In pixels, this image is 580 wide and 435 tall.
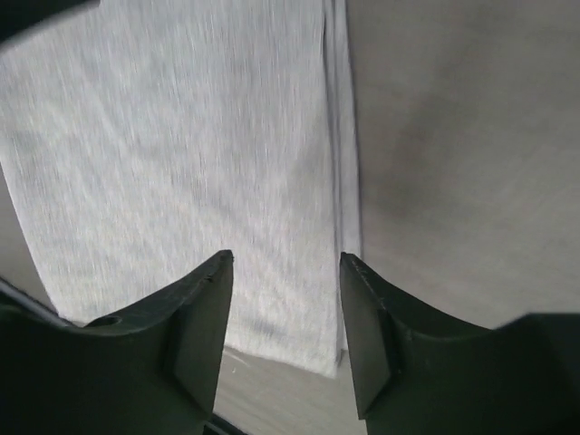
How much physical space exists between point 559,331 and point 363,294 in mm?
69

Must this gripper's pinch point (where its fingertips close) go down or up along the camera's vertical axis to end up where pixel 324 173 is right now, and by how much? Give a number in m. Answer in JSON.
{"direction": "up", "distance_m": 0.040}

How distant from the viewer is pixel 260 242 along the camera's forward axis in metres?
0.210

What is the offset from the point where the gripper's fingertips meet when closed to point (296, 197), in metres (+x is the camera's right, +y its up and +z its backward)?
(0.006, 0.029, -0.042)

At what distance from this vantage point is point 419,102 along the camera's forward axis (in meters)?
0.155

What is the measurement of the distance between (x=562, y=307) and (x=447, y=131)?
9.8 centimetres

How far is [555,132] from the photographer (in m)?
0.141

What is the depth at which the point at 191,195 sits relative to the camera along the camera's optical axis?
0.217m

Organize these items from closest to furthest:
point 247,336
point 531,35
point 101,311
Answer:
1. point 531,35
2. point 247,336
3. point 101,311

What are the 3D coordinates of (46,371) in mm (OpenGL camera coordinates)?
(-29, -19, -42)

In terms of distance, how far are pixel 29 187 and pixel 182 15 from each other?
0.201 meters

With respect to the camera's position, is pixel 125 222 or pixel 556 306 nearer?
pixel 556 306

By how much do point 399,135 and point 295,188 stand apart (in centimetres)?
5.9

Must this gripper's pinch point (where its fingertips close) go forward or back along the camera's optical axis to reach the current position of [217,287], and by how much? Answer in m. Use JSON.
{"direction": "back", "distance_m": 0.031}

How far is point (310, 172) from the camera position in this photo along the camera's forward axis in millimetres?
184

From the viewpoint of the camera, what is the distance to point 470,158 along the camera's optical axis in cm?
15.5

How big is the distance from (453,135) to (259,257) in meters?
0.123

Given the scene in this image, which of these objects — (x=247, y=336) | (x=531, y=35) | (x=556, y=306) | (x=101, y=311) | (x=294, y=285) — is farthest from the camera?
(x=101, y=311)

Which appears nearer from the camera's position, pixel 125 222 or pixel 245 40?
pixel 245 40

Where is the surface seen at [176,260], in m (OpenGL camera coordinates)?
(-0.079, -0.030, -0.243)

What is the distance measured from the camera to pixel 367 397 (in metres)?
0.097

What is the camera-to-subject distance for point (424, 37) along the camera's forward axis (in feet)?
0.481

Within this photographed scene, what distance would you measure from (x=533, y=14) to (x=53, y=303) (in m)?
0.401

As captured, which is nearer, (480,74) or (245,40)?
(480,74)

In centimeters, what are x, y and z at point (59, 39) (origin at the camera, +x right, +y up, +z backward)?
(-14.5, 11.1, -21.9)

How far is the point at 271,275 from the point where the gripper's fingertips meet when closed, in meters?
0.068

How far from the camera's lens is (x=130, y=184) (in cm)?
23.5
